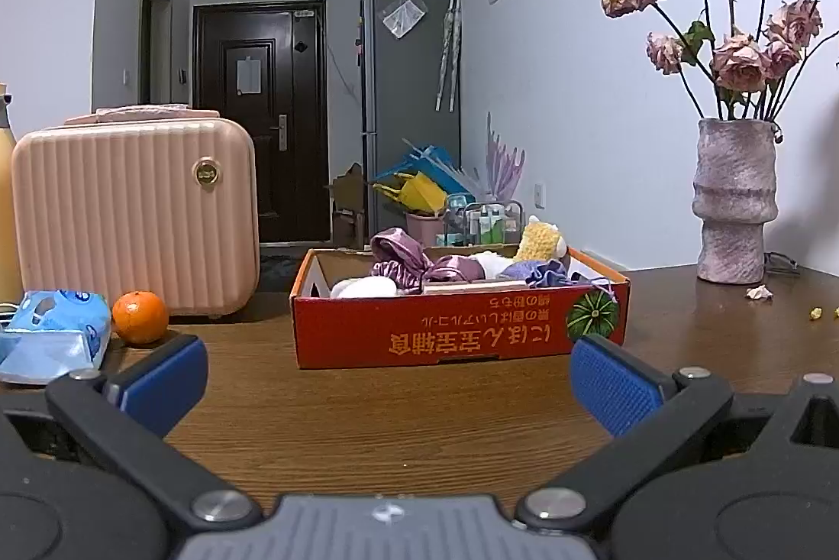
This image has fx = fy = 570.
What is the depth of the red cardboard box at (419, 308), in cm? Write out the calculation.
Actual size ≈ 26.1 cm
Opposite edges: (292, 308), (572, 308)
Apparent size = 572 - 292 = 280 px
Distance = focal length × actual size / apparent size = 570 × 26.1 / 280 = 53.1 cm
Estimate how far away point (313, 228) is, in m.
4.99
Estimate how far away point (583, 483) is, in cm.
6.4
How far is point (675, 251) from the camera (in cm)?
121.9
